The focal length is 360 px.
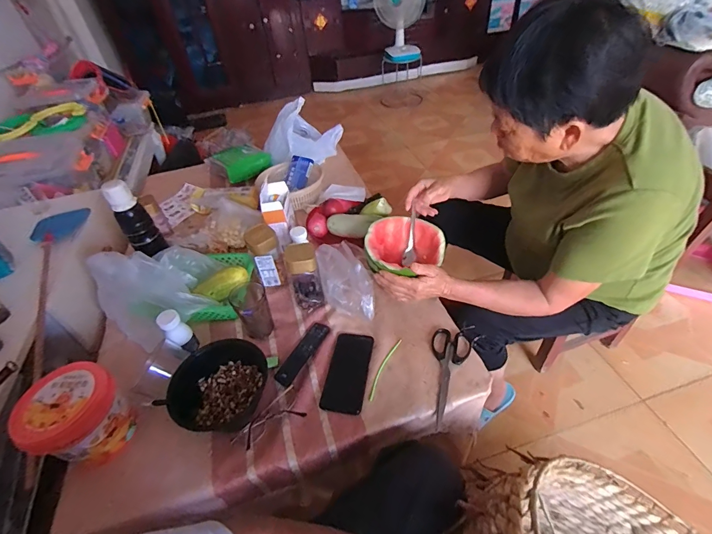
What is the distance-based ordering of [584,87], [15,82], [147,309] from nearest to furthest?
[584,87] → [147,309] → [15,82]

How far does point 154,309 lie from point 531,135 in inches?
31.74

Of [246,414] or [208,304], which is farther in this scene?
[208,304]

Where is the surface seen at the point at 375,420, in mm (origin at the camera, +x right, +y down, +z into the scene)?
(34, 265, 621)

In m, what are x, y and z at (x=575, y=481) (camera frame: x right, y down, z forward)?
(0.380, 0.371, 0.621)

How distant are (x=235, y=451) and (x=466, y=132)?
2.467m

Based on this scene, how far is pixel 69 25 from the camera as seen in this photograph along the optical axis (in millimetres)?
2057

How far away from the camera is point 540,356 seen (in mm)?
1069

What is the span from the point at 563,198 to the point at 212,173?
3.650ft

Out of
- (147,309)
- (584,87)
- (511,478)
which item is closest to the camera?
(584,87)

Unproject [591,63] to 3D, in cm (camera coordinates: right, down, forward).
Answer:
(30.5, -26.4, 46.7)

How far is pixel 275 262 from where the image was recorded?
839 mm

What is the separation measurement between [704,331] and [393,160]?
163.2 centimetres

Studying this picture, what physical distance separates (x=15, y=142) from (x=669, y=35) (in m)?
2.662

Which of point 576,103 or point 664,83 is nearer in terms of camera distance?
point 576,103

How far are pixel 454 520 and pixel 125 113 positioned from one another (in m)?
1.860

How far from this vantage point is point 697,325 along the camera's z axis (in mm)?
1191

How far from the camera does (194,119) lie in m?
2.558

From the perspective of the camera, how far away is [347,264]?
759 millimetres

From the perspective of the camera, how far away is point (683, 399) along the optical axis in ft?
3.347

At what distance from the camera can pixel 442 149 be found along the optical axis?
219.0cm

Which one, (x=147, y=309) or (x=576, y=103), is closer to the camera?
(x=576, y=103)

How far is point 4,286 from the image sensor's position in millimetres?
776
